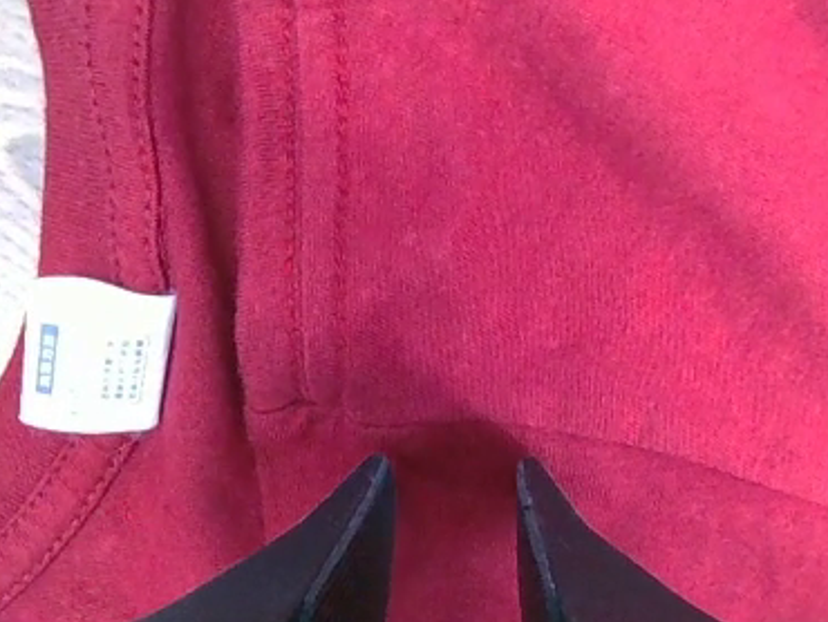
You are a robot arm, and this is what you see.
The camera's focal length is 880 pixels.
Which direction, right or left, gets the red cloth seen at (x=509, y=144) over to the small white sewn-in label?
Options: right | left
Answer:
left
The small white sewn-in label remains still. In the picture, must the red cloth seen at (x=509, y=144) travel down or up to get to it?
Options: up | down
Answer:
down
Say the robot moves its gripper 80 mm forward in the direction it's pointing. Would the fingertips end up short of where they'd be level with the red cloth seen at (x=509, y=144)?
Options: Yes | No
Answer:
No
